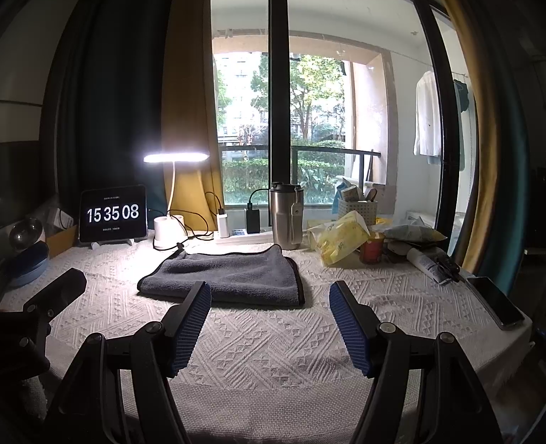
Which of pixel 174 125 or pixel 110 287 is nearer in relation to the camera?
pixel 110 287

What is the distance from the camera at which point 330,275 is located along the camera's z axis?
1.384 feet

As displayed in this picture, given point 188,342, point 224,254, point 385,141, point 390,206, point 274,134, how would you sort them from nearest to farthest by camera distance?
point 188,342 < point 224,254 < point 274,134 < point 385,141 < point 390,206

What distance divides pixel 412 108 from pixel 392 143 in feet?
1.697

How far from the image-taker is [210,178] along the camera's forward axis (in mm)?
610

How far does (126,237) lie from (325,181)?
2444mm

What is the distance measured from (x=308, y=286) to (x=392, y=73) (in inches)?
102.03

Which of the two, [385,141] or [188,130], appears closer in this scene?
[188,130]

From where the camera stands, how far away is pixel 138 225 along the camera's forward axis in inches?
23.12

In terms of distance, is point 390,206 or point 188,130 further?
point 390,206

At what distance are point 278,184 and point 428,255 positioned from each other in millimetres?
405

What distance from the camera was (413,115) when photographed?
1.847 metres

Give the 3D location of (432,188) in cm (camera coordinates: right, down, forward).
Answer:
(184.2, -39.3, 202.3)

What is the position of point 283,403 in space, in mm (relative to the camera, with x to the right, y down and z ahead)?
(11, 177, 159)

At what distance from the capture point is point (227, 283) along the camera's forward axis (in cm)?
35.3

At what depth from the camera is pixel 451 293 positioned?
0.294 metres

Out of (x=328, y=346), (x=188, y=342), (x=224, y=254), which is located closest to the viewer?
(x=188, y=342)

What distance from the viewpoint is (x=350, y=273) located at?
0.423m

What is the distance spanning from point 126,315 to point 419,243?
63.2cm

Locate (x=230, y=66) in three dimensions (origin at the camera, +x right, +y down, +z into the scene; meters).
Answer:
(-0.274, -1.025, 1.157)

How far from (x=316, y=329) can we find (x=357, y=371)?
9.1 centimetres

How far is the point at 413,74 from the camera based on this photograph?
5.477 ft

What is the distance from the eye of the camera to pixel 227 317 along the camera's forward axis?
0.300 m
